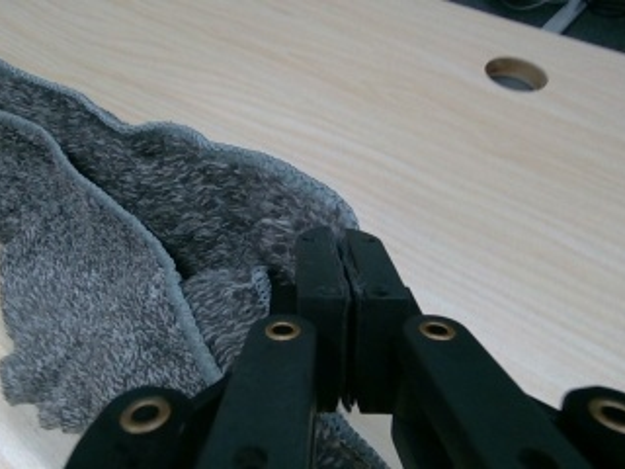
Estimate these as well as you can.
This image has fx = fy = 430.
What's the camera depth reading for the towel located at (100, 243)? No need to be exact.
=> Roughly 18 cm
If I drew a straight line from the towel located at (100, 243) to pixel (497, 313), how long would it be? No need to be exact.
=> Roughly 20 cm
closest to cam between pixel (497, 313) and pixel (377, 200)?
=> Pixel (497, 313)
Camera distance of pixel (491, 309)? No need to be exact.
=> Roughly 23 cm
